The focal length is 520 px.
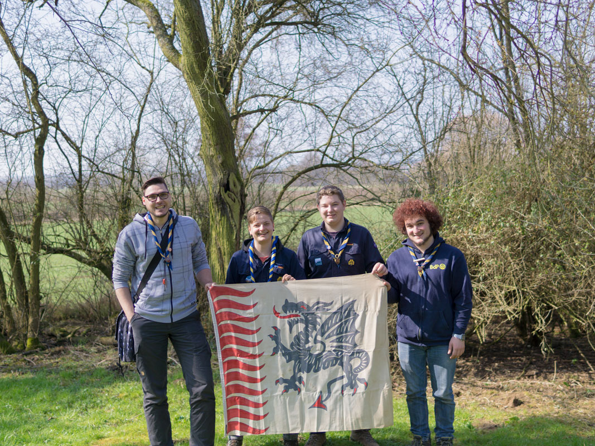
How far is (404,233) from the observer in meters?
3.90

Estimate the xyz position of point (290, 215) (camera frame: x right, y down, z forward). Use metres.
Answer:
(-0.13, -0.13, 9.07)

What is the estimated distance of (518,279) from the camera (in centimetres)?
573

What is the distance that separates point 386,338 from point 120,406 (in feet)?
10.5

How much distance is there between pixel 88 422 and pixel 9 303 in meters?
3.88

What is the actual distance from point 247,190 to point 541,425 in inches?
235

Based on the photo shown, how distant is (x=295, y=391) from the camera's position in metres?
3.75

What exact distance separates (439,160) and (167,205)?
177 inches

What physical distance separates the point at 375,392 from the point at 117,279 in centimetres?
199

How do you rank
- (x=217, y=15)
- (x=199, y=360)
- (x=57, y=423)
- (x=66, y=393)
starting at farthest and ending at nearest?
(x=217, y=15) > (x=66, y=393) > (x=57, y=423) > (x=199, y=360)

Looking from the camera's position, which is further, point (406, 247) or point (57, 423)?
point (57, 423)

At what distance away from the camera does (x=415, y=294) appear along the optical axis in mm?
3663

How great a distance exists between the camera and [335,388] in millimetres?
3728

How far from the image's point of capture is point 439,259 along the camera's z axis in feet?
11.9

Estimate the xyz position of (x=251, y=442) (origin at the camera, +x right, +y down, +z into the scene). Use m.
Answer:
(-0.38, 1.78, 4.21)

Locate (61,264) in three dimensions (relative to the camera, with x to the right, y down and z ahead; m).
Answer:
(-3.90, 0.69, 8.54)

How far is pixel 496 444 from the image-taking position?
4209 mm

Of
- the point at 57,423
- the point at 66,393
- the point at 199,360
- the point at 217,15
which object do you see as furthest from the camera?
the point at 217,15

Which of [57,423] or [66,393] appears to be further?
[66,393]

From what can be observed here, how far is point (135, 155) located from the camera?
8.69 metres

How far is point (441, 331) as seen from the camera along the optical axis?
11.7ft

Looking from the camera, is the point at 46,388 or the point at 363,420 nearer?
the point at 363,420

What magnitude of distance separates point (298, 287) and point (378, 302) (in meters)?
0.60
